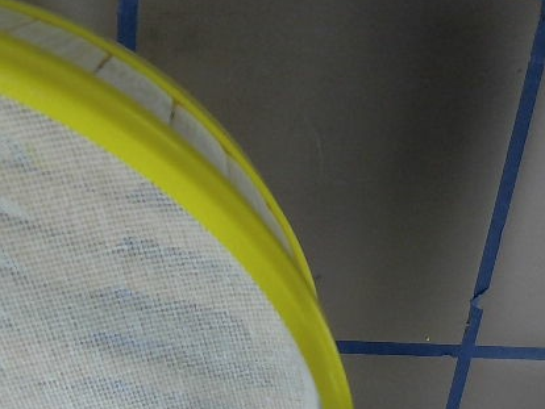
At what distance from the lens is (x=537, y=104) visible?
14.62 inches

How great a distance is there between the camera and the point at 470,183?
1.260 feet

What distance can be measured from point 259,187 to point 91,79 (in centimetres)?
5.0

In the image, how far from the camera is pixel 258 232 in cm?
12.9

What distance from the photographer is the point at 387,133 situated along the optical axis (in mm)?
370

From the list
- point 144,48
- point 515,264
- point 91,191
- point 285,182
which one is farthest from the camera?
point 515,264

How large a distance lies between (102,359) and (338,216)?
0.229 meters

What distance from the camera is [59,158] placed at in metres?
0.158

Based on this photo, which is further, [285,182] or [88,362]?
[285,182]

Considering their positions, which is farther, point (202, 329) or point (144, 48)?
point (144, 48)

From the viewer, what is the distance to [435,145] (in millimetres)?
375

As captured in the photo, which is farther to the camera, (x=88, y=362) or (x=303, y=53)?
(x=303, y=53)

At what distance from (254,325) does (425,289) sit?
10.25 inches

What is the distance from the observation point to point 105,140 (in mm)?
119

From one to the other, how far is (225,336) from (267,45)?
0.217m

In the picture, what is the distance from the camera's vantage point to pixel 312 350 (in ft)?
0.452

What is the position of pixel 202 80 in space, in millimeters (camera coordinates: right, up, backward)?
(-40, 70, -353)

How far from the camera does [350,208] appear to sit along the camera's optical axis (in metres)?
0.383

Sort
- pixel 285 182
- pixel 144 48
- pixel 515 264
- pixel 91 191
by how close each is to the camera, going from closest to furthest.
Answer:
pixel 91 191 → pixel 144 48 → pixel 285 182 → pixel 515 264

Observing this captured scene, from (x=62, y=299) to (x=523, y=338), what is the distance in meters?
0.352

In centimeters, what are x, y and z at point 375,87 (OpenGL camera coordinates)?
(6.0, 6.8, -36.1)

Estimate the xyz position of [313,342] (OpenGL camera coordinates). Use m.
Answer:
(0.009, -0.031, -0.137)

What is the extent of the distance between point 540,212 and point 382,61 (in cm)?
14.6
